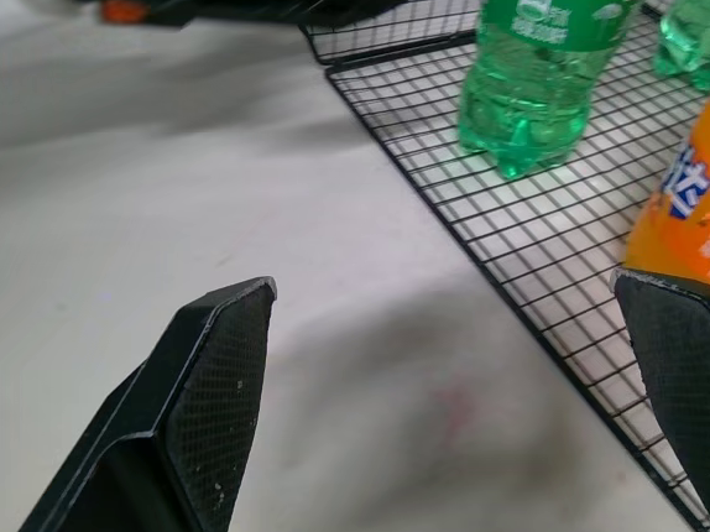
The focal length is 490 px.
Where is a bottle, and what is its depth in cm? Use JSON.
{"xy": [552, 29], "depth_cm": 18.2}
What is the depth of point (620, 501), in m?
0.15
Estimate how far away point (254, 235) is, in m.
0.20
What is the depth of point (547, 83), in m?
0.21
